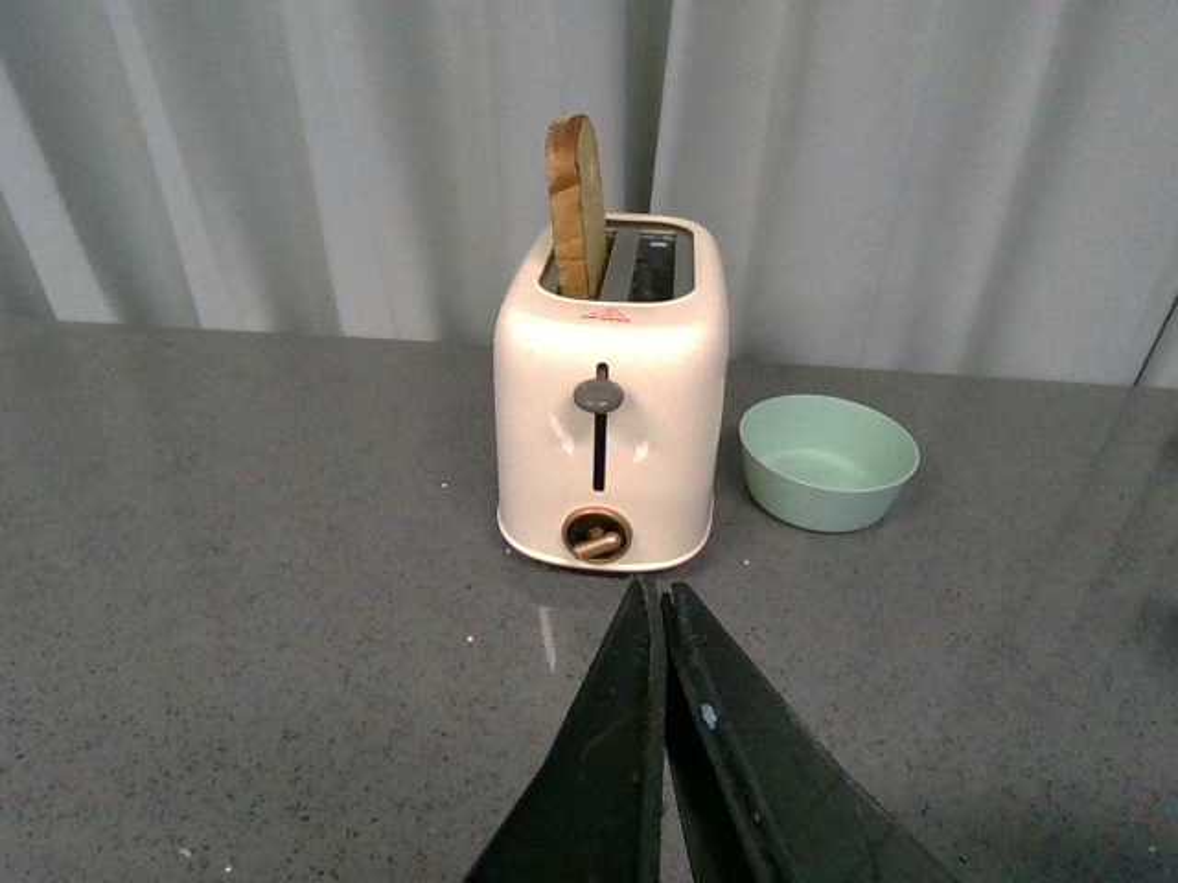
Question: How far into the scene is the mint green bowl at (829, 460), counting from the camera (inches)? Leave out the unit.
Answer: 21.8

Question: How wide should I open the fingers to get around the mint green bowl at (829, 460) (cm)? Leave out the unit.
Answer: 11.4

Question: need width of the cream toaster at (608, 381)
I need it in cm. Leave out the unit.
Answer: 11.9

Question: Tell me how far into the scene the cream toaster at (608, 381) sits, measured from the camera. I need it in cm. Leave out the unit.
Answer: 35.4

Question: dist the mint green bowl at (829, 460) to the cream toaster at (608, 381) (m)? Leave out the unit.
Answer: 0.268

